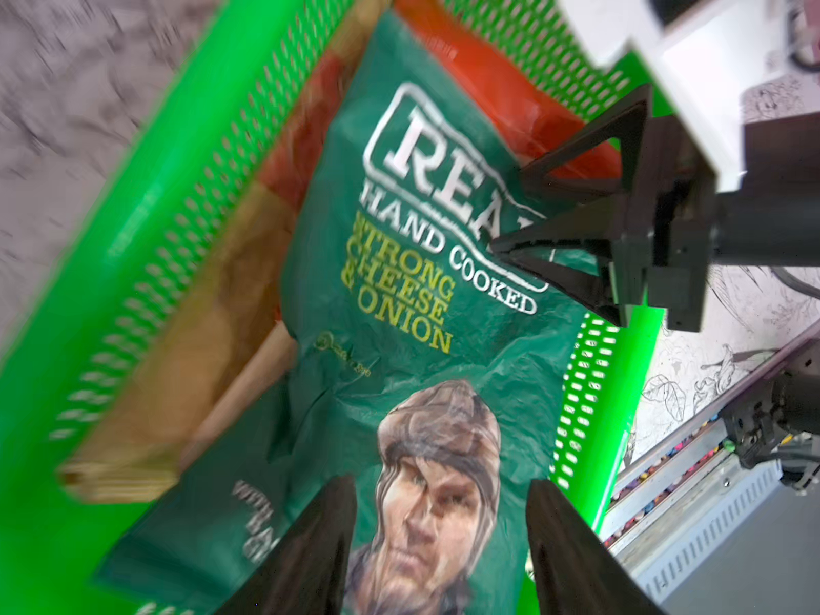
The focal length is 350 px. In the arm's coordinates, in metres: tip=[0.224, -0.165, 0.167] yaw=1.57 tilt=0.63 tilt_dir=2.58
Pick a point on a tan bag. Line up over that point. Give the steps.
Tan bag: pixel (180, 373)
Spot straight below the gripper: (384, 420)
Gap right in the picture ≈ -0.092 m
Gap up in the picture ≈ 0.022 m
Picture right, in the arm's axes = (cos(yaw), sin(yaw)) = (cos(1.57), sin(1.57)) = (0.001, 1.000)
Picture up, in the arm's axes = (-sin(yaw), cos(yaw)) = (-1.000, 0.001)
Move = gap right · picture right + gap up · picture up = -0.092 · (0.001, 1.000) + 0.022 · (-1.000, 0.001) = (-0.022, -0.092) m
Goal = tip + move = (0.224, -0.165) + (-0.022, -0.092) = (0.202, -0.257) m
Length of the move = √((-0.022)² + (-0.092)²) = 0.095 m
Already lined up (within 0.02 m)? 0.095 ≥ 0.02, so no
